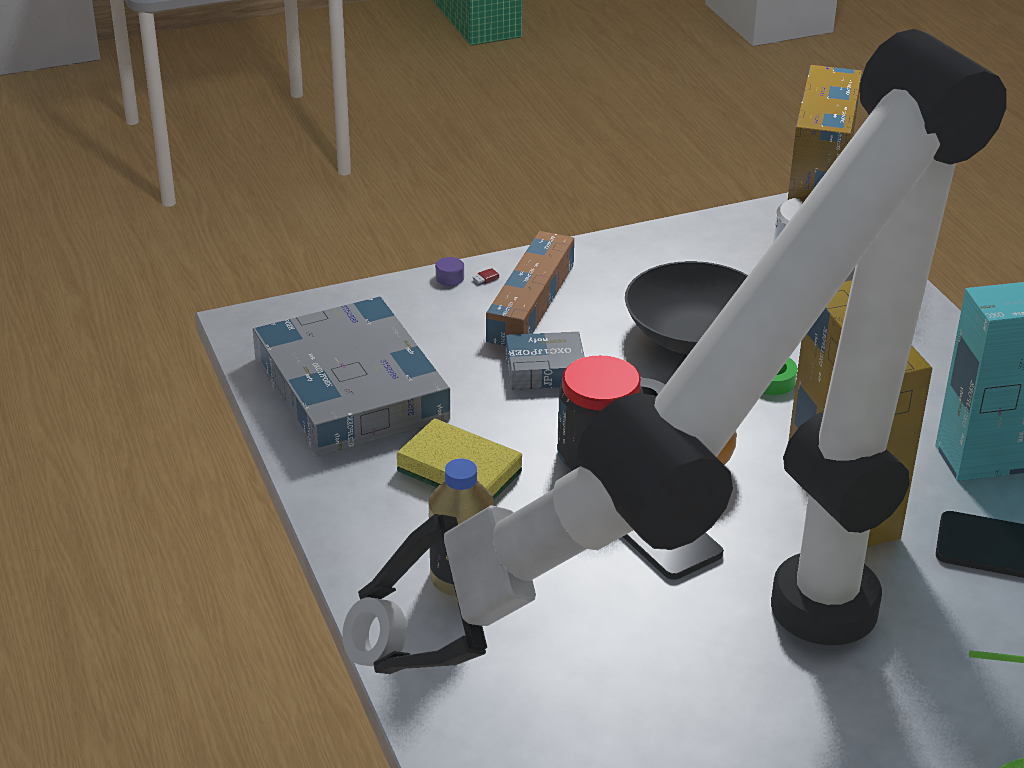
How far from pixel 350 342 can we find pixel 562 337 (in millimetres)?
238

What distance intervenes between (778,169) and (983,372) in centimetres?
212.7

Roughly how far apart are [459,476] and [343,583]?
17.4 cm

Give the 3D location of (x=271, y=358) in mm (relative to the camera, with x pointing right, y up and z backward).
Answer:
(-262, 28, -1936)

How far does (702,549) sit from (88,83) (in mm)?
2797

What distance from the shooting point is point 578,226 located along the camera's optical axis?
143.28 inches

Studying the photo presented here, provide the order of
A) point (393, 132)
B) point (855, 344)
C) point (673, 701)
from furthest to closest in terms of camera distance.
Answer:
point (393, 132), point (673, 701), point (855, 344)

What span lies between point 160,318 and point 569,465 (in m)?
1.690

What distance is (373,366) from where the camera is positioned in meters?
1.925

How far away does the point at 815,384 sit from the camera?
5.819ft

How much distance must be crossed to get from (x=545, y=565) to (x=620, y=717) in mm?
336

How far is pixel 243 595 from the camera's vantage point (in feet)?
9.021

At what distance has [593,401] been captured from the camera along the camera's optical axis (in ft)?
5.853

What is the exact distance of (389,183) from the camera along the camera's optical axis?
377.3cm

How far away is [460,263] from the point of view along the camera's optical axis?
2.134m

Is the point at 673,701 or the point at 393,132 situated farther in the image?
the point at 393,132

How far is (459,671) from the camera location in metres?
1.617

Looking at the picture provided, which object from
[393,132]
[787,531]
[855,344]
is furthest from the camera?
[393,132]

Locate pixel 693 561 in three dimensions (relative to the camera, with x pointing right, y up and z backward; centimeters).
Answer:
(17.6, -17.2, -172.8)

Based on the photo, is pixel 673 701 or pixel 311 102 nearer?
pixel 673 701

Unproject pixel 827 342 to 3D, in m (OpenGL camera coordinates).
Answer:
(0.307, 0.040, -1.730)

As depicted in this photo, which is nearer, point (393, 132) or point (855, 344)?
point (855, 344)

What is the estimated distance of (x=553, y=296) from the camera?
2.106 m
